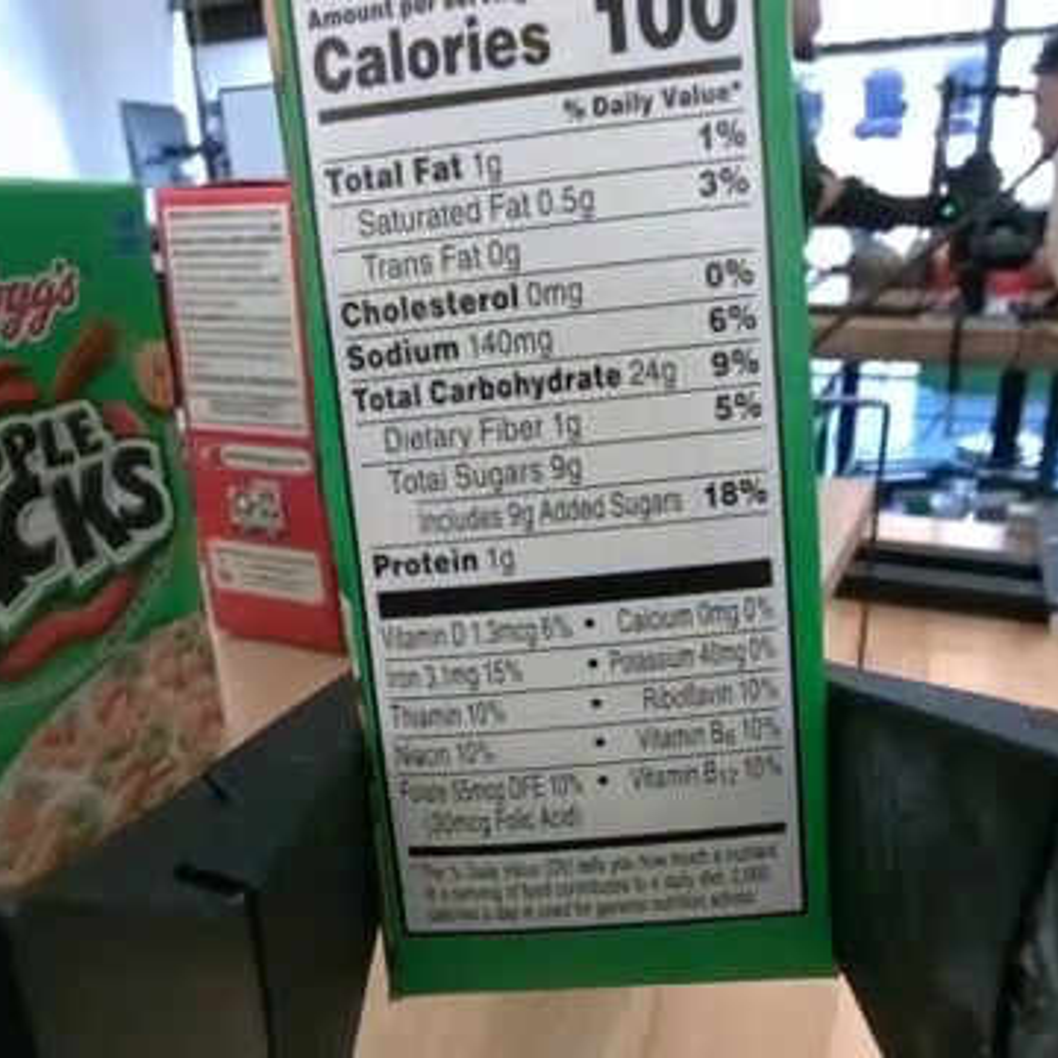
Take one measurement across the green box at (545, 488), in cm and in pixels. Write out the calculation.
Real span ~ 4.3 cm
Edge pixels: (329, 501), (813, 473)
Apparent span = sqrt((813 - 329)**2 + (501 - 473)**2) = 485 px
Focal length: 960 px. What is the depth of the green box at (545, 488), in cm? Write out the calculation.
Depth = focal length * real span / apparent span = 960 * 4.3 / 485 = 8.5 cm
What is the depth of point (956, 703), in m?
0.081
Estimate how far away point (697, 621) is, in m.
0.087
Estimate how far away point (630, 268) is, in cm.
8.2
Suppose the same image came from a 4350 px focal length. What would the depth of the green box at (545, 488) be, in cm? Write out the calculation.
Depth = focal length * real span / apparent span = 4350 * 4.3 / 485 = 38.6 cm
